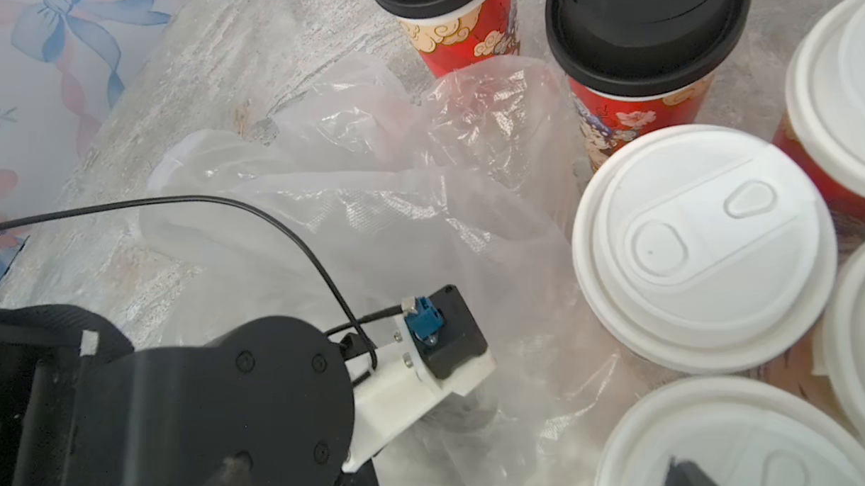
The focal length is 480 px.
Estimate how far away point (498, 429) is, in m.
0.337
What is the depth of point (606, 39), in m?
0.210
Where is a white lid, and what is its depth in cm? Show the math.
Location: (703, 226)
Endpoints: (650, 357), (759, 139)
Size in pixels = √((759 − 650)² + (357 − 139)²) = 244 px
Actual size ≈ 8.5 cm
Depth = focal length × actual size ÷ size in pixels = 480 × 8.5 ÷ 244 = 16.7 cm
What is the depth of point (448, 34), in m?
0.327
